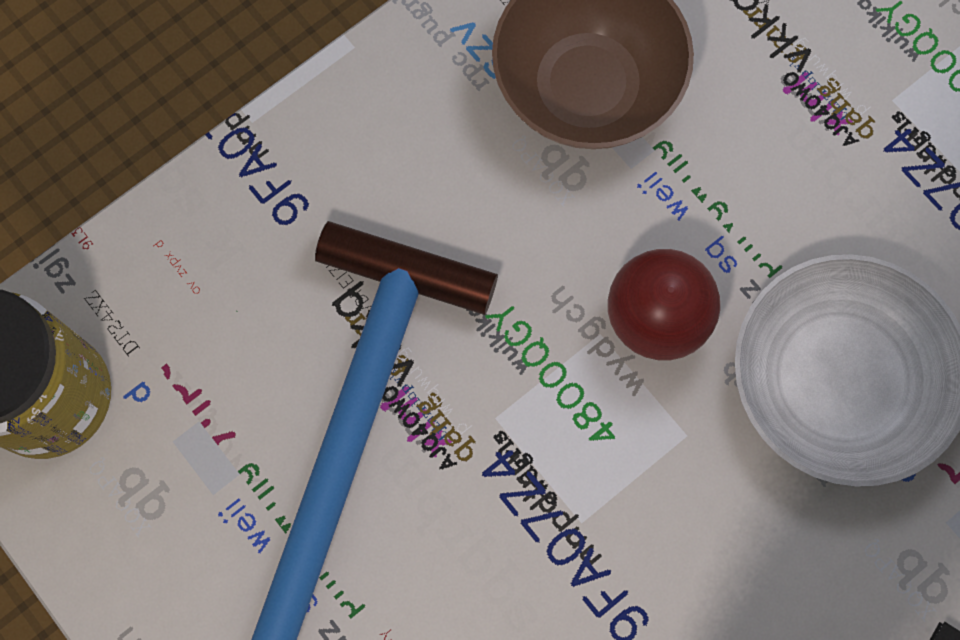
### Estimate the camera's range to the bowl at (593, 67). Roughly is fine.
87 centimetres

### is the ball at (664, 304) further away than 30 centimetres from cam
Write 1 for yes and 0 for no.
1

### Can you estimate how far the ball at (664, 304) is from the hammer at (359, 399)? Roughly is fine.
19 centimetres

